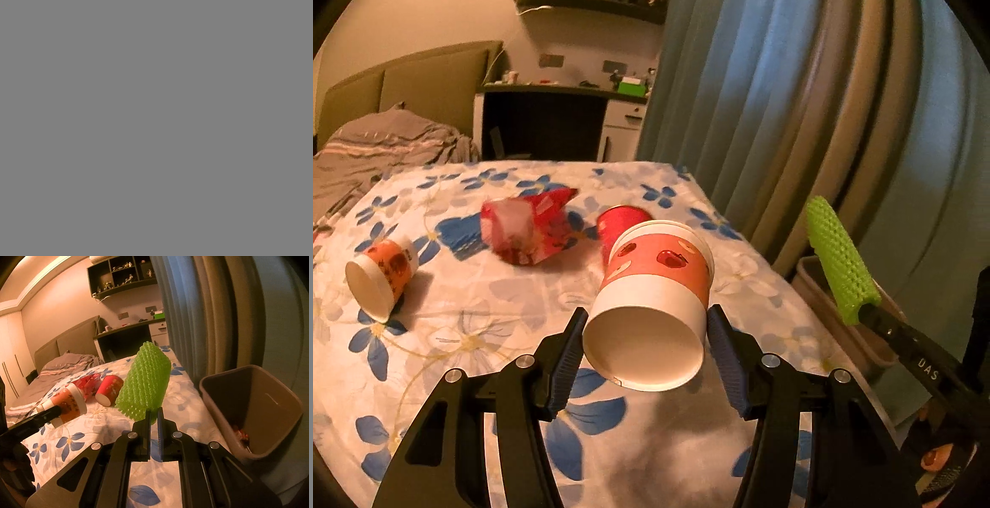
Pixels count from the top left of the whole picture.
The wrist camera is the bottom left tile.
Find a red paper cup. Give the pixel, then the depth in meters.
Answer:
(109, 389), 0.314 meters

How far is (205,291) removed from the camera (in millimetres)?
308

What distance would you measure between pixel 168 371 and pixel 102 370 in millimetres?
515

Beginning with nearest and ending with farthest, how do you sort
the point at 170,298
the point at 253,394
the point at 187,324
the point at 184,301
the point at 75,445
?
1. the point at 75,445
2. the point at 253,394
3. the point at 184,301
4. the point at 187,324
5. the point at 170,298

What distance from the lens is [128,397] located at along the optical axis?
0.12 meters

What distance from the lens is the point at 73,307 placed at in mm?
1396

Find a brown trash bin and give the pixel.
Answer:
(270,446)

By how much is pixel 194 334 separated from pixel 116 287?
146.6cm

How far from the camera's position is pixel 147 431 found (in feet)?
0.28

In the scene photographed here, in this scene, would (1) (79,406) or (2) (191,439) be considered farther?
(1) (79,406)

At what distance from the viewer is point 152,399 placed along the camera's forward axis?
0.13 meters

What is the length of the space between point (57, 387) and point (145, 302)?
1.72m

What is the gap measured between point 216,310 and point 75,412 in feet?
1.39

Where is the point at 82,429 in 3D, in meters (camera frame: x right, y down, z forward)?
(-0.187, 0.122, 0.257)

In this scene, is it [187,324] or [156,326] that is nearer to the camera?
[187,324]

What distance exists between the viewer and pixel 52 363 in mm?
1388

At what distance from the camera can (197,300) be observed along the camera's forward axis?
399 mm

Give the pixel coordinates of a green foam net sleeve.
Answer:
(145, 388)

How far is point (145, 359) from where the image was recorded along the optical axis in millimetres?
154

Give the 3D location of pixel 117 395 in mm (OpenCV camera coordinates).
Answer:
(-105, 35, 328)
